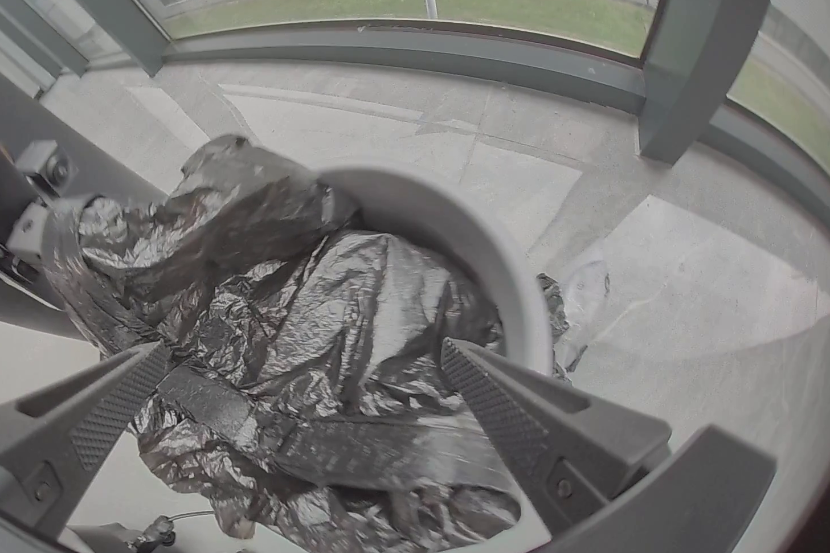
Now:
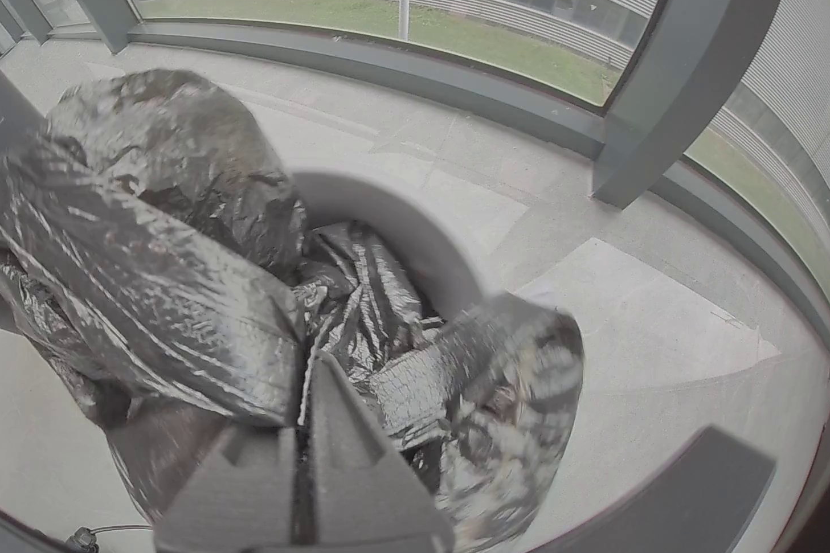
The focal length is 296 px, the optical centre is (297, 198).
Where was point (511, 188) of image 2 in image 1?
[557, 155]
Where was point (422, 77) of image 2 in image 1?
[453, 53]
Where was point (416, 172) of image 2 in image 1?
[459, 151]
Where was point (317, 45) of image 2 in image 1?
[344, 37]
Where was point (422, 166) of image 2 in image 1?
[464, 144]
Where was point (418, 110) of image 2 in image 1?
[454, 87]
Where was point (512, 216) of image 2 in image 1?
[560, 184]
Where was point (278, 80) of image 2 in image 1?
[311, 76]
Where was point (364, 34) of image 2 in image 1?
[388, 18]
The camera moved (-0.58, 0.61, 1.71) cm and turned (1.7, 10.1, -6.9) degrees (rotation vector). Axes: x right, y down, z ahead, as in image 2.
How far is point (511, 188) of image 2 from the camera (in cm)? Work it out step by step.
In image 1: (557, 155)
Lens distortion: too large to triangulate
Depth by eye ≈ 37.4 cm
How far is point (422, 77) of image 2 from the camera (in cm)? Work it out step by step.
In image 1: (453, 53)
Lens distortion: too large to triangulate
Depth by eye ≈ 46.6 cm
